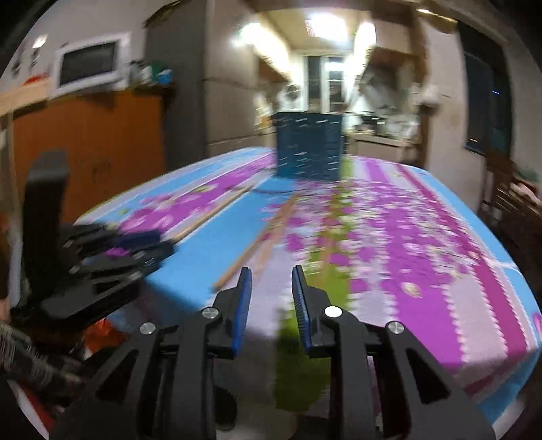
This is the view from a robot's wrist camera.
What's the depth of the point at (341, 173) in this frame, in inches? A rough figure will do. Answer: about 19in
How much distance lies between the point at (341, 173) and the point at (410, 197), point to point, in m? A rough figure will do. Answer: about 0.19m
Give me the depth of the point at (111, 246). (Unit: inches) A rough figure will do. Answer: about 6in
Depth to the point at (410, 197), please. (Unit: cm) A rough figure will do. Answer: about 35cm
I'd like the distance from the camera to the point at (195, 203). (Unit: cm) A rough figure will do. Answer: about 32cm
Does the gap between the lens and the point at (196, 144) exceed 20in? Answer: yes
